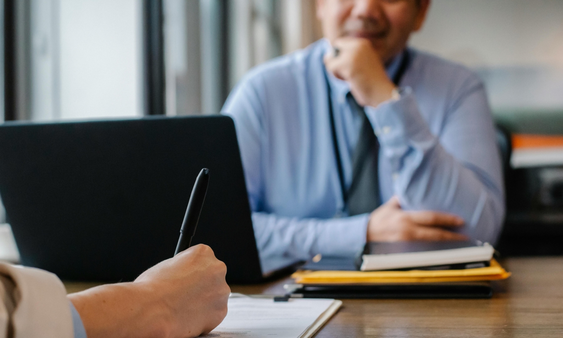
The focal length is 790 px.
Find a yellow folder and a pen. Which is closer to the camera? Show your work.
Yellow folder: at (404, 275), depth ≈ 102.2 cm
Pen: at (193, 210), depth ≈ 90.0 cm
Compare the depths: 90.0 < 102.2
Closer to the camera: pen
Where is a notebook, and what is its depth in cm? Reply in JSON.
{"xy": [425, 255], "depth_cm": 103.9}
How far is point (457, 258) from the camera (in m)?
1.03
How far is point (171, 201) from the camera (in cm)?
102.1
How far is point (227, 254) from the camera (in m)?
1.04
